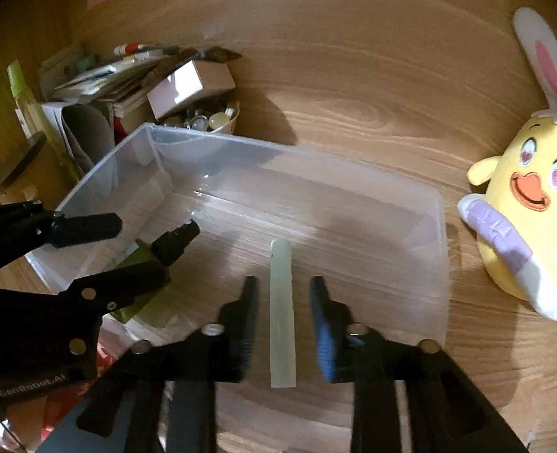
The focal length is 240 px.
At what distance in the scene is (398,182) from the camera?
0.144m

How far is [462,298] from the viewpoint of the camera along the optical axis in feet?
0.530

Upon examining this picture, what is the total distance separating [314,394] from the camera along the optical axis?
12.6 centimetres

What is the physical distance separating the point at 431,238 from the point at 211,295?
0.521 ft

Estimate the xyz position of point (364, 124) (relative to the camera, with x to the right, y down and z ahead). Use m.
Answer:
(0.096, -0.114, 0.237)

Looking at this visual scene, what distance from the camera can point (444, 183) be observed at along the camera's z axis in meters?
0.246

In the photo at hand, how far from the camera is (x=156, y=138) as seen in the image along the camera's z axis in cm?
19.7

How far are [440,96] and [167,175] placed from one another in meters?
0.299

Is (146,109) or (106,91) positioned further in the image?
(146,109)

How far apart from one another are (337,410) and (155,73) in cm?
31.3

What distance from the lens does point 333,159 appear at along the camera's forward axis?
152mm

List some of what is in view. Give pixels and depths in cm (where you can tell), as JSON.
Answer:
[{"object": "yellow plush chick", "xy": [534, 208]}, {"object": "green spray bottle", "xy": [145, 301], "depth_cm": 14.9}, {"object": "pale green tube", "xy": [281, 313], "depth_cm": 14.8}, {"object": "clear plastic bin", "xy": [434, 239]}]

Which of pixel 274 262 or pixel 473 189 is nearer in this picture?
pixel 274 262

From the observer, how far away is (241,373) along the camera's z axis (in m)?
0.067

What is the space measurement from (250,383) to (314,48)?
29.2 centimetres

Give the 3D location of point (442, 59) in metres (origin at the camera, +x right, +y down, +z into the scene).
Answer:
(0.156, -0.160, 0.146)

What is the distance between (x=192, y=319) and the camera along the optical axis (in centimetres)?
15.9

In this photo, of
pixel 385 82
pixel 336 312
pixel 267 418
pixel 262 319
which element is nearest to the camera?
pixel 336 312
